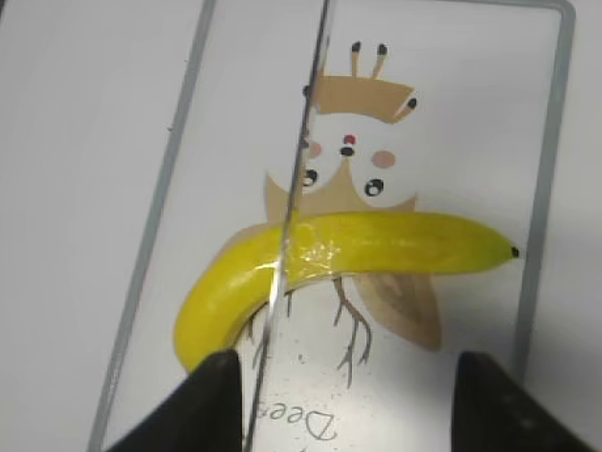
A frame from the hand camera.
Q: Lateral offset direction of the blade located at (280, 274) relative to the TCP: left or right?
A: left
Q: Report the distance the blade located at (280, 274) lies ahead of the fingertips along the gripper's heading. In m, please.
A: 0.197
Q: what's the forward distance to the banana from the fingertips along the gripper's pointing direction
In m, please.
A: 0.197
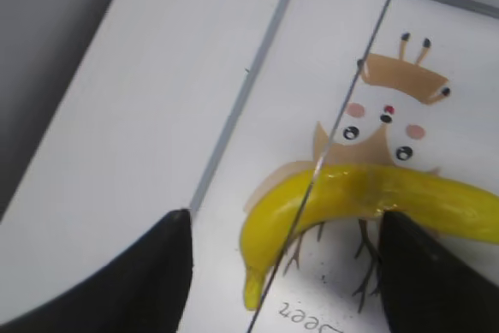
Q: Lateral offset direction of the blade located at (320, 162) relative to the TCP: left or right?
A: right
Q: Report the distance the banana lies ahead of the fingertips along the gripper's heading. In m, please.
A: 0.119
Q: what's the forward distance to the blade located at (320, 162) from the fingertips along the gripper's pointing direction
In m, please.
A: 0.171
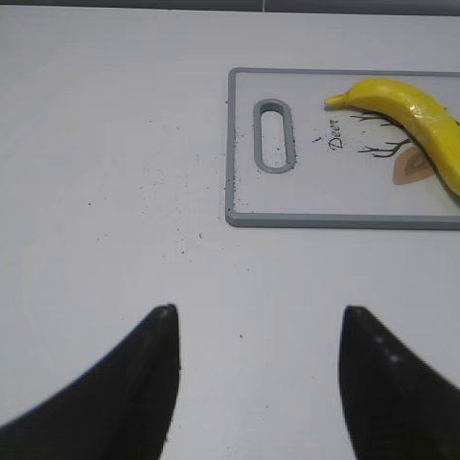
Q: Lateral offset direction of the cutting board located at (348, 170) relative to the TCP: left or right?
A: right
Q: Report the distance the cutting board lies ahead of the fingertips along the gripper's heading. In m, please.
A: 0.342
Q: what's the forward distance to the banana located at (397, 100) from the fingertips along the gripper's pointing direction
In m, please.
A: 0.390
